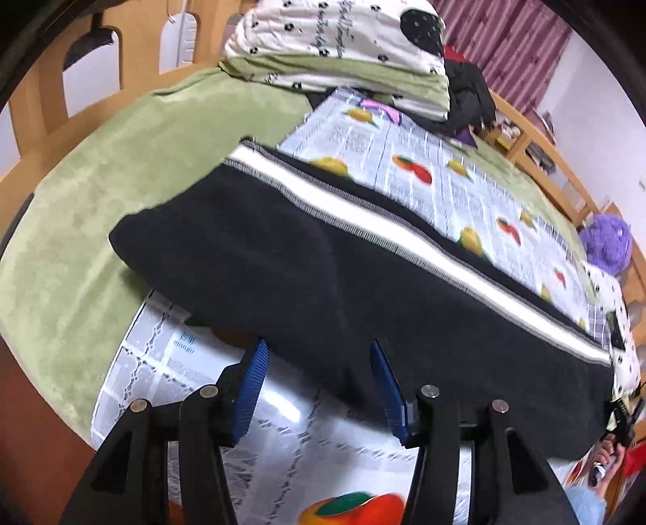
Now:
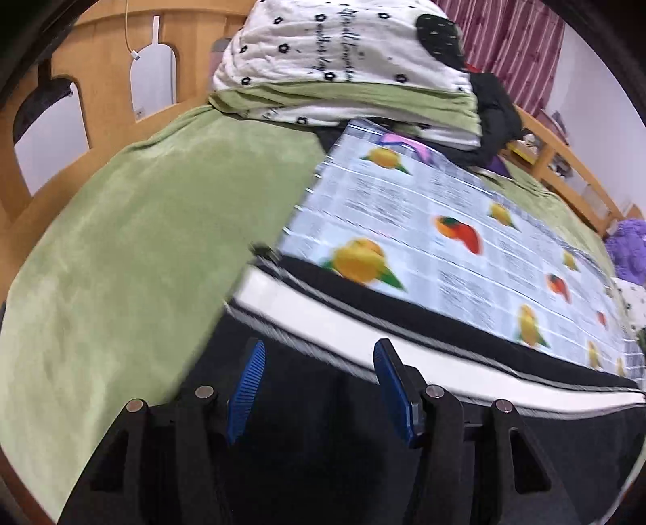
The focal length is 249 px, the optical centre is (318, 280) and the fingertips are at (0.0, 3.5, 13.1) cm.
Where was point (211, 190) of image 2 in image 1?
[223, 122]
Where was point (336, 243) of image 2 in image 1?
[312, 157]
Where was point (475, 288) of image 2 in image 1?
[420, 201]
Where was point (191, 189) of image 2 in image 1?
[207, 120]
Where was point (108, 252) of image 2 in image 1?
[143, 150]
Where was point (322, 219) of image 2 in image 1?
[305, 142]
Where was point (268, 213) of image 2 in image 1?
[265, 139]
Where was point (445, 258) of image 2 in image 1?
[397, 179]
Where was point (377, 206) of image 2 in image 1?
[348, 142]
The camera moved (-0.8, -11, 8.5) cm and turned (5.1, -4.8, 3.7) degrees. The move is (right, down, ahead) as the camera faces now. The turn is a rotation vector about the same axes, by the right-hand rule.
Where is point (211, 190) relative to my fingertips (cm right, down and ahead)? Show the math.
In image 1: (223, 122)
Lens distortion: too large to triangulate
Estimated depth ≈ 28.3 cm
Right of the camera ≈ -13.7 cm
Down from the camera ≈ -11.6 cm
From the fingertips = (right, down, depth) − fingertips = (-13.7, -11.6, 28.3) − (0.0, 3.5, 13.1) = (-13.7, -15.1, 15.2) cm
Is that point where the fingertips would close? no
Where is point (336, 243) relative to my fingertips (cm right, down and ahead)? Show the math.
In image 1: (312, 157)
Lens distortion: too large to triangulate
Estimated depth ≈ 25.2 cm
Right of the camera = (x − centre x) × depth / focal length = (336 − 318) × 25.2 / 249 = 1.8 cm
Down from the camera = (y − centre y) × depth / focal length = (243 − 280) × 25.2 / 249 = -3.7 cm
From the fingertips = (right, down, depth) − fingertips = (1.8, -3.7, 25.2) − (0.0, 3.5, 13.1) = (1.8, -7.2, 12.1) cm
Is that point where the fingertips would close? no
